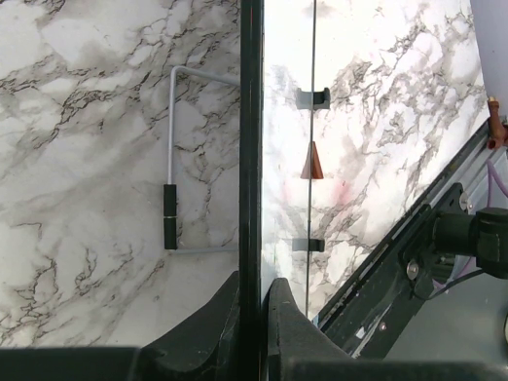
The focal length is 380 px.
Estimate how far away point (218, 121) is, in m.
0.340
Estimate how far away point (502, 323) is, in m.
0.831
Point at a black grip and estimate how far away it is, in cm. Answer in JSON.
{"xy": [169, 197], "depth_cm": 30.9}
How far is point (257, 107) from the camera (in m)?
0.099
